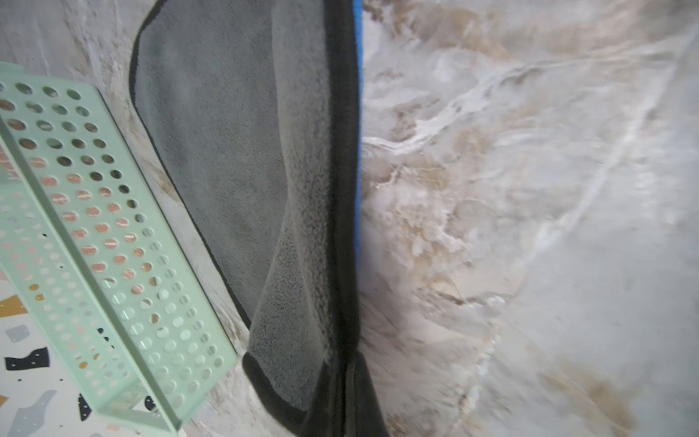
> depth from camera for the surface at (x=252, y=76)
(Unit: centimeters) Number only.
15.3
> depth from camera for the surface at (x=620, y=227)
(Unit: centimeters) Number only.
11.2
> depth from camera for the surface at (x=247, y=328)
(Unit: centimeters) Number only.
25.6
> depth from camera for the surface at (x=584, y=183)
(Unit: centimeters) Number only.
11.3
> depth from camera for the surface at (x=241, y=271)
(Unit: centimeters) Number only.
22.7
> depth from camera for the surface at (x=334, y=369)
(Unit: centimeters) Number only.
8.1
